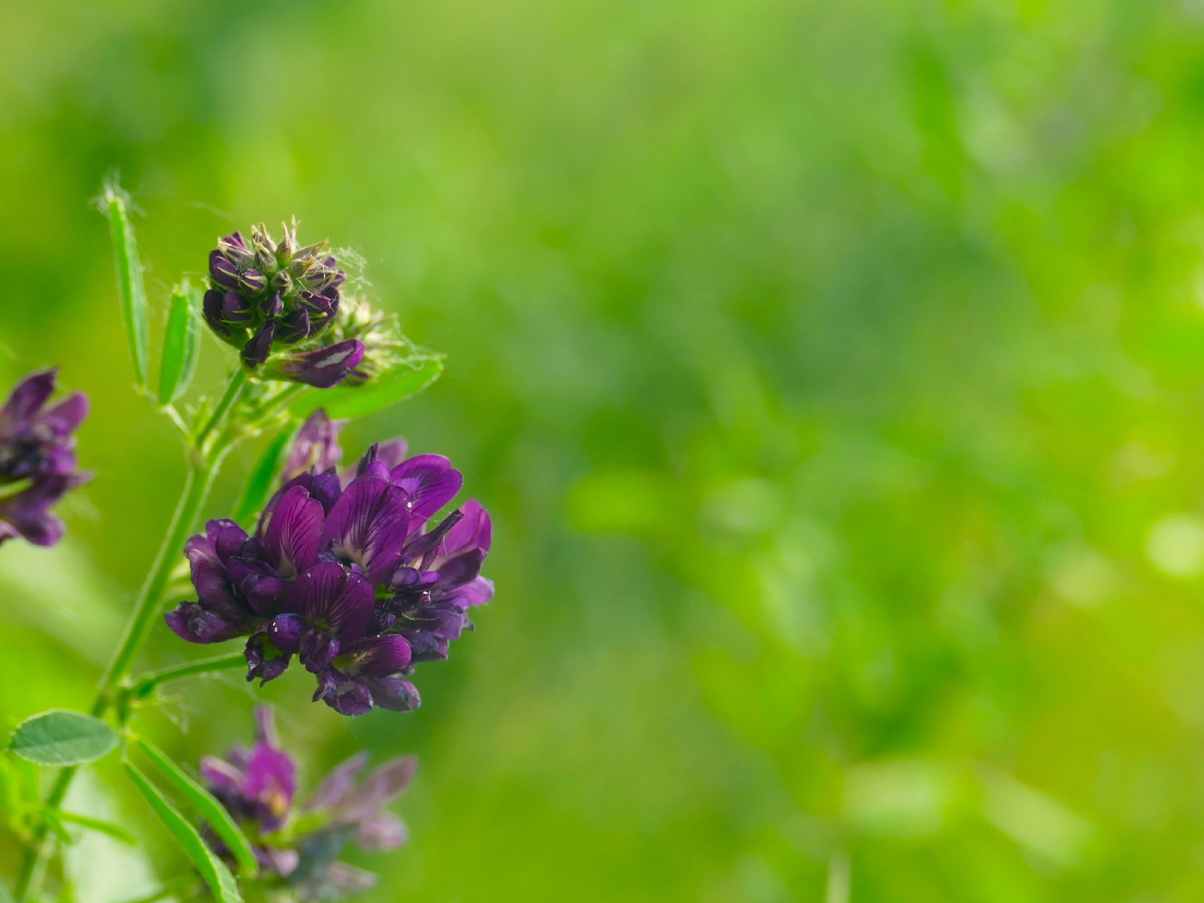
> what length is the pointed green leaflet seen at (129, 278)
Roughly 2 cm
> To pick up the flower head seen at (343, 573), how wide is it across?
Roughly 3 cm
> The unopened flower bud seen at (270, 292) less wide than 2.6 cm?
Yes
